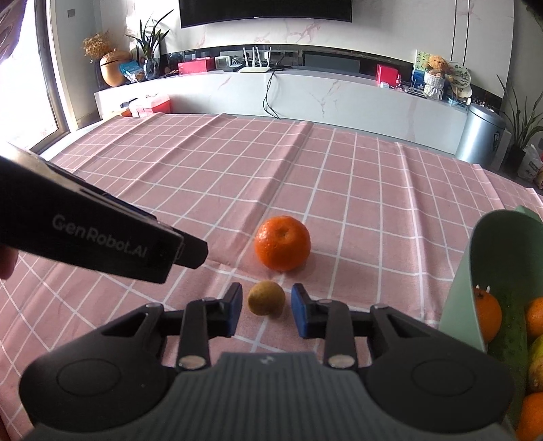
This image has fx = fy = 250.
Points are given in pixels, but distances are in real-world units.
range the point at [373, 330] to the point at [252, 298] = 96 mm
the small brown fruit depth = 161 mm
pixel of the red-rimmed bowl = Not in frame
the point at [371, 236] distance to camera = 225 mm
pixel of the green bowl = [475, 257]
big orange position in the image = [282, 243]
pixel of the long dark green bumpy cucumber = No long dark green bumpy cucumber visible
